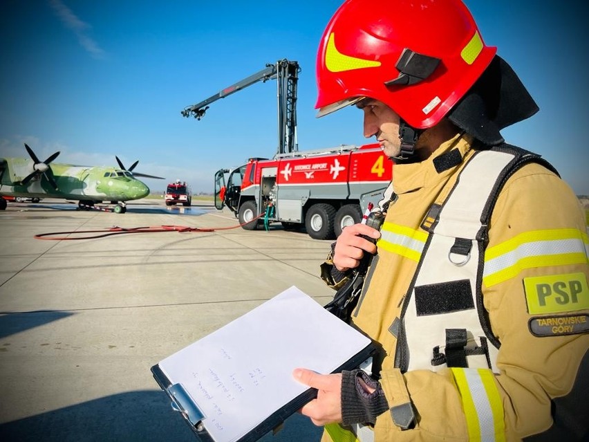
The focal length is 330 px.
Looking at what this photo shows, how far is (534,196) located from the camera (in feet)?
2.58

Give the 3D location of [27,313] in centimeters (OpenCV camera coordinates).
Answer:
(-295, 102, 360)

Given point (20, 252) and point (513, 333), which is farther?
point (20, 252)

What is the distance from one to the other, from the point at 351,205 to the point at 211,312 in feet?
20.3

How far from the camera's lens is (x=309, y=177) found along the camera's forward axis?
33.2ft

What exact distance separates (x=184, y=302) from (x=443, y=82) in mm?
3863

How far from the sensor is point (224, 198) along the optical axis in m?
14.6

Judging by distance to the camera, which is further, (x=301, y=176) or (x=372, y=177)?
(x=301, y=176)

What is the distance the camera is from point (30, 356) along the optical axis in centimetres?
270

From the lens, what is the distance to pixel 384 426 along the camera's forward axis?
78cm

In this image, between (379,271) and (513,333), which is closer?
(513,333)

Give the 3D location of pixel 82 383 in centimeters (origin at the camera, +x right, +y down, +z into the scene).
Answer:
(-154, 118, 237)

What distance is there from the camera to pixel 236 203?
1486 cm

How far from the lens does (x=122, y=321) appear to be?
11.5ft

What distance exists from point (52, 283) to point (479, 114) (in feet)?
18.5

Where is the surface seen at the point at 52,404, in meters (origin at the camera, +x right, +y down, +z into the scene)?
(-1.59, 1.20, 2.13)

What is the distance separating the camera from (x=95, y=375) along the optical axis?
2488mm

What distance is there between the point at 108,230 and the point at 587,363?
11.7 metres

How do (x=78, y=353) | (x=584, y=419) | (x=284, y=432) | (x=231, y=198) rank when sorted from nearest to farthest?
(x=584, y=419) → (x=284, y=432) → (x=78, y=353) → (x=231, y=198)

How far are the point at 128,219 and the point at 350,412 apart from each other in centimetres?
1740

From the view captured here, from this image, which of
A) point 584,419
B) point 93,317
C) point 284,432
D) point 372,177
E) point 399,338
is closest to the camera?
point 584,419

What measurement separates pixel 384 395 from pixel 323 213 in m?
9.09

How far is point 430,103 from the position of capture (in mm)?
1092
